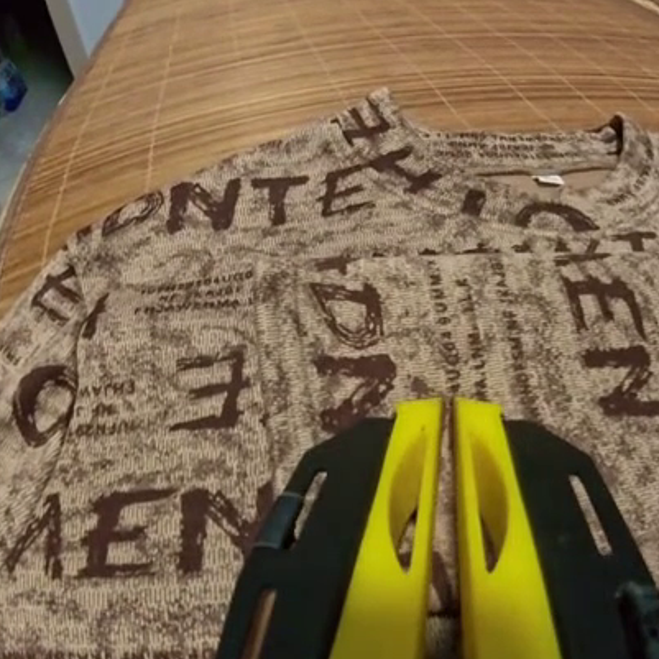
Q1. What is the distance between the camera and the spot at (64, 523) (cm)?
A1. Roughly 17 centimetres.

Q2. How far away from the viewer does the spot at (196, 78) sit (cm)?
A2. That's 43 centimetres.

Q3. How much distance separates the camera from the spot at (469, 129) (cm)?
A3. The camera is 31 centimetres from the spot at (469, 129).

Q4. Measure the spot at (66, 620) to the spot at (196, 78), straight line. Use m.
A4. It comes to 0.45 metres.

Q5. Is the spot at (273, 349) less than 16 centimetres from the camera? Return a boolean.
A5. False

